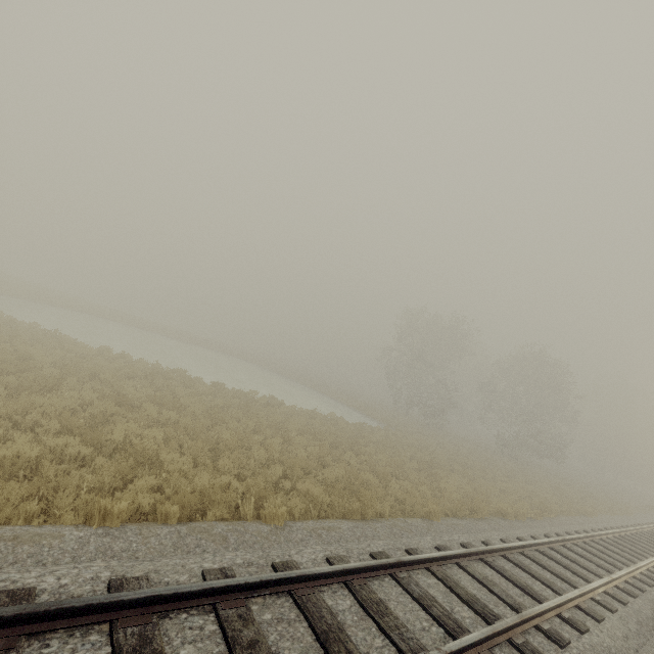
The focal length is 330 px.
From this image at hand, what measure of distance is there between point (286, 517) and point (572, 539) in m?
10.8

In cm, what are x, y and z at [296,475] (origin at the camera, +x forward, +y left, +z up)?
(957, 88, -435)

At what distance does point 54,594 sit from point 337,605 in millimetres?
3404

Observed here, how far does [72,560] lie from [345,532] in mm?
4878

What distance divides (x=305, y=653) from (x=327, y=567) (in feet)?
4.27

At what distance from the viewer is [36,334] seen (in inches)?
603

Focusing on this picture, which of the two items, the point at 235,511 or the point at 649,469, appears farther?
the point at 649,469

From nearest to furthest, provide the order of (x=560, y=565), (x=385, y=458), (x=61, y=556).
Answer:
1. (x=61, y=556)
2. (x=560, y=565)
3. (x=385, y=458)

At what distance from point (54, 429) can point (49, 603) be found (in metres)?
5.74

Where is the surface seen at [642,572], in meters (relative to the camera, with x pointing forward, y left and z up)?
(10.59, -10.21, -7.96)

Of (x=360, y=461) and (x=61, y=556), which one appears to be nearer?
(x=61, y=556)

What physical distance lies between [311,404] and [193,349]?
1793 centimetres

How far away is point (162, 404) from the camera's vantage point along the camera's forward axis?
11820mm

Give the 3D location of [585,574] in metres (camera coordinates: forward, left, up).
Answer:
(8.73, -6.89, -6.61)

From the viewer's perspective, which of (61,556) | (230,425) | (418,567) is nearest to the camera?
(61,556)

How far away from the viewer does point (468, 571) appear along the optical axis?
6730 mm

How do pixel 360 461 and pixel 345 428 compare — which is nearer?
pixel 360 461

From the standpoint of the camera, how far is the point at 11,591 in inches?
126

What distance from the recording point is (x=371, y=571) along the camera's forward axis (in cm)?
549
